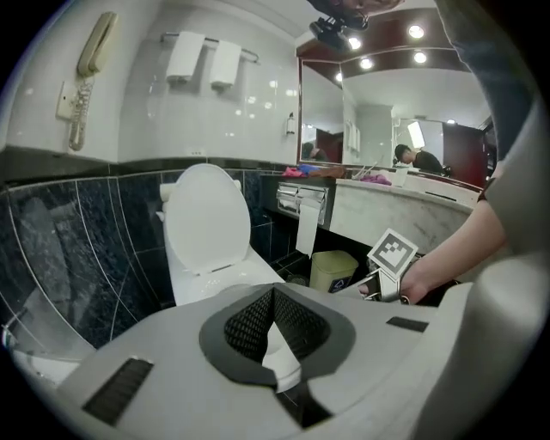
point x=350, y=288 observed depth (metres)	0.199
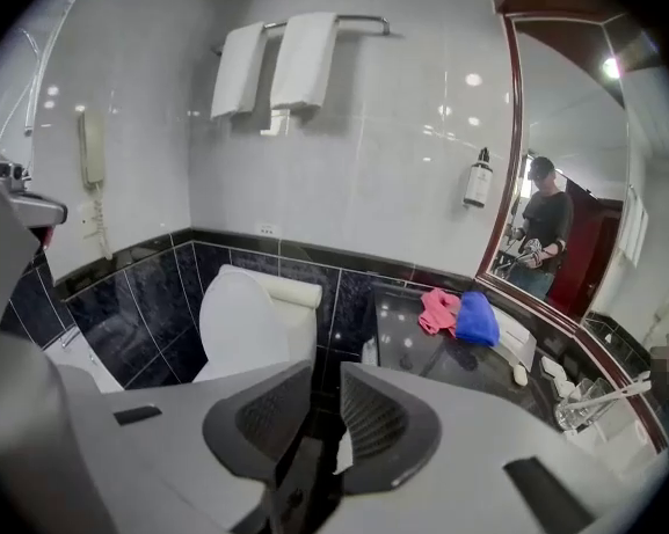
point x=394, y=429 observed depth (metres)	0.059
